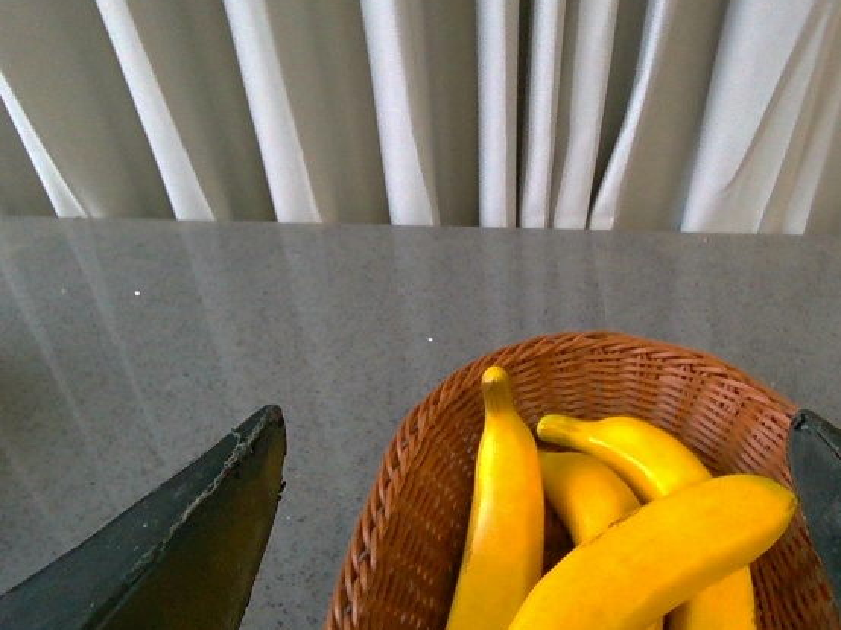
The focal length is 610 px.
- Fingertips to the brown woven wicker basket located at (x=393, y=591): how far (centimetres)? No need to be exact.
= 21
